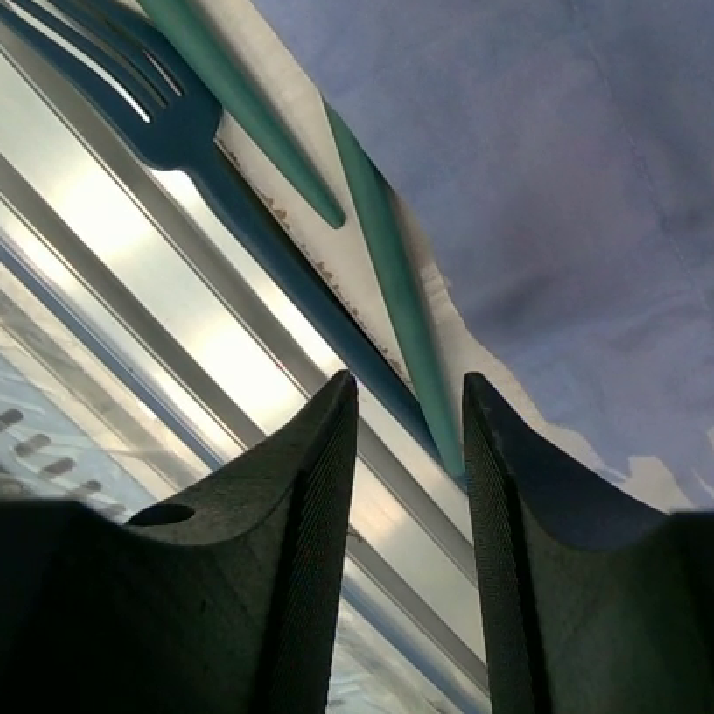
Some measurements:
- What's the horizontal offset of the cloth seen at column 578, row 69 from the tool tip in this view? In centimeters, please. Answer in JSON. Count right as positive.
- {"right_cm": 3.3}
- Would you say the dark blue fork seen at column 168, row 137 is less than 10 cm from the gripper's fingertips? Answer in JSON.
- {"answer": true}
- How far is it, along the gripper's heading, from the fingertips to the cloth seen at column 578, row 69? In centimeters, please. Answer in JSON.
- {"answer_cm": 3.5}
